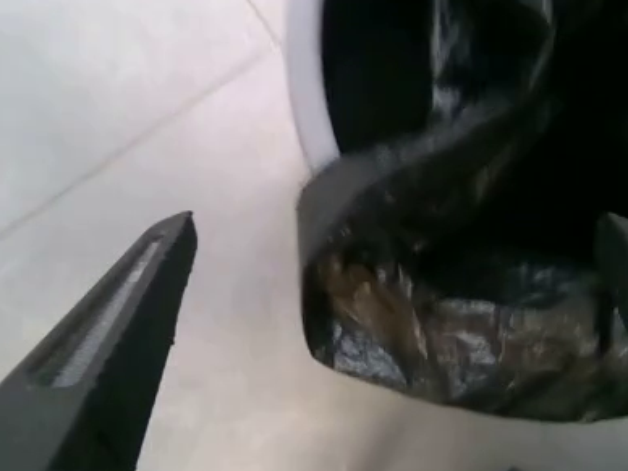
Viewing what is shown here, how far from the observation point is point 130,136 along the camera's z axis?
1.367 ft

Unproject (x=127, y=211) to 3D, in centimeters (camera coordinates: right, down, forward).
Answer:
(-14.2, -1.8, 41.8)

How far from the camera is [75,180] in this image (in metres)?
0.415

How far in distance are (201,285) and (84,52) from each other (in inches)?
7.72

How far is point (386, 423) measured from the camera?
0.434 metres

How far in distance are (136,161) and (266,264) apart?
0.127m

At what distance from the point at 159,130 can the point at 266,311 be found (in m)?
0.163

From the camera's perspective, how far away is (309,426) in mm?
431

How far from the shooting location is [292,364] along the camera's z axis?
43.1cm

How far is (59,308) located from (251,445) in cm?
18.5

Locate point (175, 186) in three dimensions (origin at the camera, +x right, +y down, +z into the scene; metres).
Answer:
(-0.106, -0.037, 0.419)

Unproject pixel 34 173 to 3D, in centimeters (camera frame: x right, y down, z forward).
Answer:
(-20.9, -4.6, 41.4)

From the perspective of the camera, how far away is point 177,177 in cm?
42.0

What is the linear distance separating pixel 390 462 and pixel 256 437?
0.113 m

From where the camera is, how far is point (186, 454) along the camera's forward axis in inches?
16.88

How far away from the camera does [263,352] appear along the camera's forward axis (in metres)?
0.429

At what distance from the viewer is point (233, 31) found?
1.366 ft

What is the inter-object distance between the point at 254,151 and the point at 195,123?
0.163 ft
